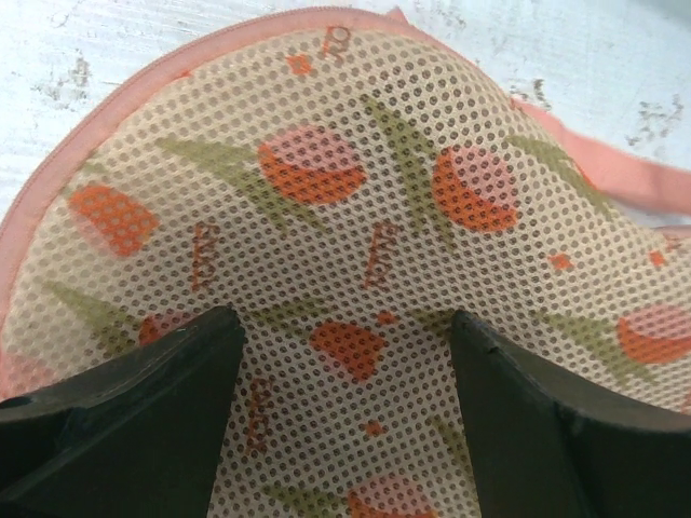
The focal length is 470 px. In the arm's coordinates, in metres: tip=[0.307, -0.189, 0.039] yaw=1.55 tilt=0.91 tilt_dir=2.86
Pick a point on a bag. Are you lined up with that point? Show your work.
Bag: at (308, 178)
Going straight down, the gripper lands at: (342, 317)
Error right in the image ~ -0.013 m
Error up in the image ~ 0.043 m
Image right, in the arm's axes = (cos(yaw), sin(yaw)) = (cos(1.55), sin(1.55)) = (0.021, 1.000)
Image up, in the arm's axes = (-sin(yaw), cos(yaw)) = (-1.000, 0.021)
Move = error right * image right + error up * image up = -0.013 * (0.021, 1.000) + 0.043 * (-1.000, 0.021) = (-0.043, -0.012) m
Target = tip + move = (0.307, -0.189) + (-0.043, -0.012) = (0.264, -0.201) m
Length of the move = sqrt((-0.043)**2 + (-0.012)**2) = 0.045 m
Lined up (within 0.02 m)? 0.045 >= 0.02, so no
